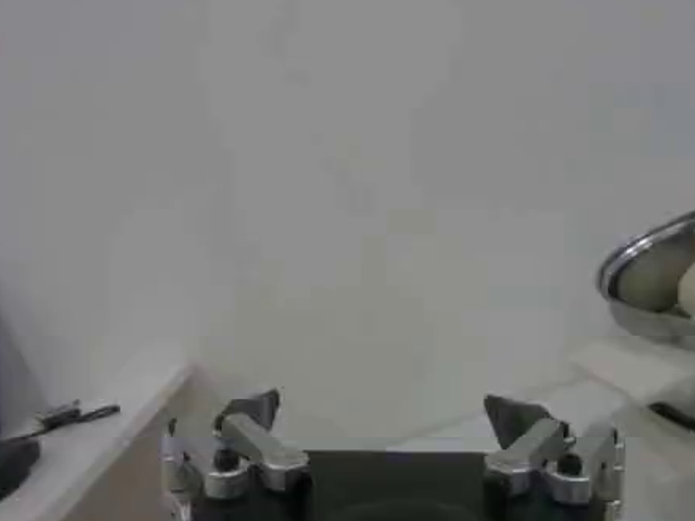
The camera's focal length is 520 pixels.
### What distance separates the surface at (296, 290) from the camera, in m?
0.696 m

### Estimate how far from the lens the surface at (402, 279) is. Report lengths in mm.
683 mm

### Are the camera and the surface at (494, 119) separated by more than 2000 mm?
No

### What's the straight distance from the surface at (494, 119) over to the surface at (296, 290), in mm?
330 mm

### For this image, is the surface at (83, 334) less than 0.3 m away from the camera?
No

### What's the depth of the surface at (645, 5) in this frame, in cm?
59.5 cm

